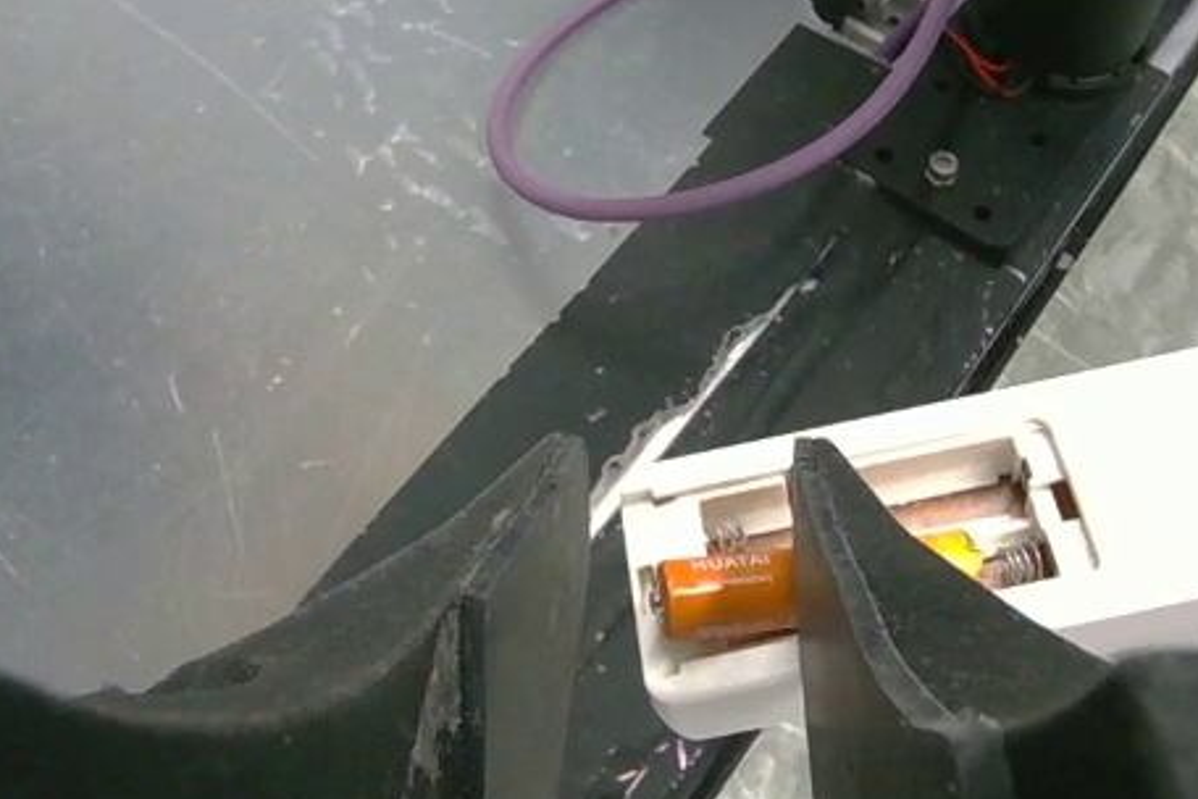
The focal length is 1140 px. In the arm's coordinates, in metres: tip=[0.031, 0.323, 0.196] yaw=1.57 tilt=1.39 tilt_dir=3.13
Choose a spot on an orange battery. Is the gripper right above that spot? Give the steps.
Orange battery: pixel (726, 597)
Where the gripper would land: (681, 499)
Offset right in the image ≈ 0.006 m
Offset up in the image ≈ -0.016 m
Image right, in the arm's axes = (cos(yaw), sin(yaw)) = (cos(1.57), sin(1.57)) = (0.001, 1.000)
Image up, in the arm's axes = (-sin(yaw), cos(yaw)) = (-1.000, 0.001)
Move = offset right × image right + offset up × image up = 0.006 × (0.001, 1.000) + (-0.016) × (-1.000, 0.001) = (0.016, 0.006) m
Target = tip + move = (0.031, 0.323) + (0.016, 0.006) = (0.047, 0.329) m
Distance to move = √(0.016² + 0.006²) = 0.017 m
Lined up (within 0.02 m)? 0.017 < 0.02, so yes
